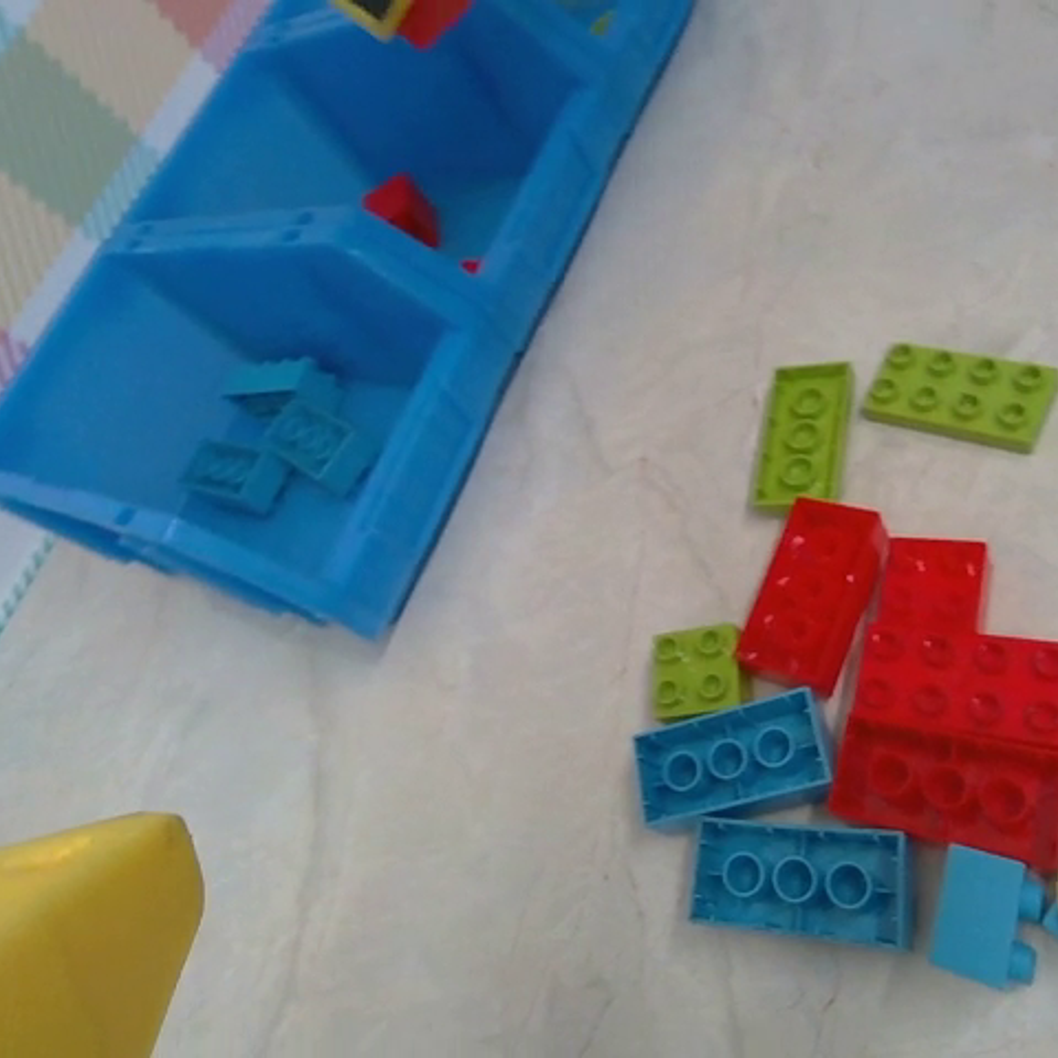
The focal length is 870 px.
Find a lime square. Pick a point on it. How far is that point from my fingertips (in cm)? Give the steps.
Where the fingertips would meet: pixel (629, 859), depth ≈ 9.3 cm
Lime square: pixel (695, 668), depth ≈ 30.4 cm
Ahead = object depth - fingertip depth = 30.4 - 9.3 = 21.1 cm
Right of the fingertips ≈ 2.5 cm
Down from the fingertips ≈ 1.3 cm
Distance = √(ahead² + right² + down²) = √(21.1² + 2.5² + 1.3²) = 21.3 cm
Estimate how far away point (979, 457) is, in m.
0.313
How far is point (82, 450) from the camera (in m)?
0.464
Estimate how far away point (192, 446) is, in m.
0.511
